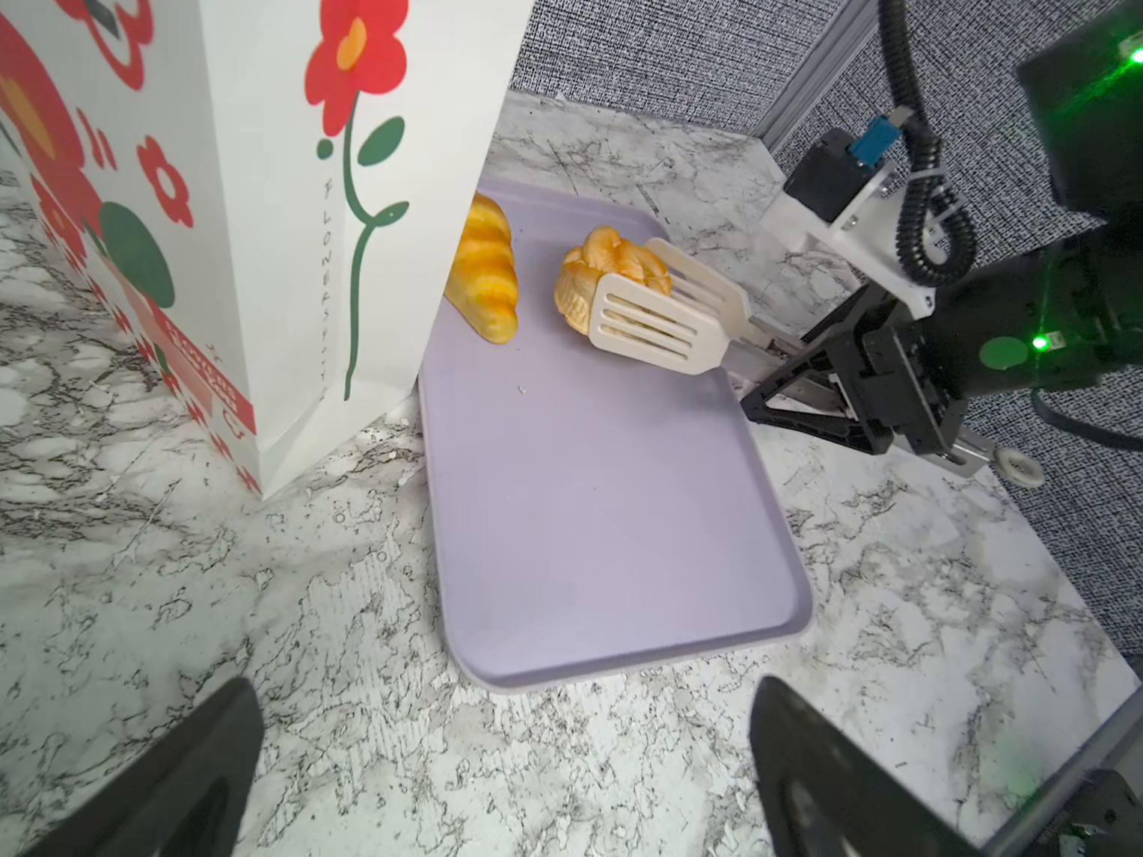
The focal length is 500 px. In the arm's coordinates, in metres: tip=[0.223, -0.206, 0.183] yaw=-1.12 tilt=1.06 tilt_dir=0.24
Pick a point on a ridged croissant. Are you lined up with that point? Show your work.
Ridged croissant: pixel (482, 288)
Where the gripper would land if lowered vertically: (365, 737)
Error right in the picture ~ 0.043 m
Error up in the picture ~ 0.254 m
Picture right, in the arm's axes = (cos(yaw), sin(yaw)) = (cos(-1.12), sin(-1.12)) = (0.436, -0.900)
Picture up, in the arm's axes = (-sin(yaw), cos(yaw)) = (0.900, 0.436)
Move = error right * picture right + error up * picture up = 0.043 * (0.436, -0.900) + 0.254 * (0.900, 0.436) = (0.247, 0.072) m
Target = tip + move = (0.223, -0.206) + (0.247, 0.072) = (0.470, -0.134) m
Length of the move = sqrt(0.247**2 + 0.072**2) = 0.257 m
Lined up (within 0.02 m)? 0.257 >= 0.02, so no
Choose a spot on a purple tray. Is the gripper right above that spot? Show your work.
Purple tray: pixel (616, 556)
Where the gripper would land if lowered vertically: (365, 737)
Error right in the picture ~ 0.147 m
Error up in the picture ~ 0.094 m
Picture right, in the arm's axes = (cos(yaw), sin(yaw)) = (cos(-1.12), sin(-1.12)) = (0.436, -0.900)
Picture up, in the arm's axes = (-sin(yaw), cos(yaw)) = (0.900, 0.436)
Move = error right * picture right + error up * picture up = 0.147 * (0.436, -0.900) + 0.094 * (0.900, 0.436) = (0.149, -0.091) m
Target = tip + move = (0.223, -0.206) + (0.149, -0.091) = (0.372, -0.297) m
Length of the move = sqrt(0.149**2 + (-0.091)**2) = 0.175 m
Lined up (within 0.02 m)? 0.175 >= 0.02, so no
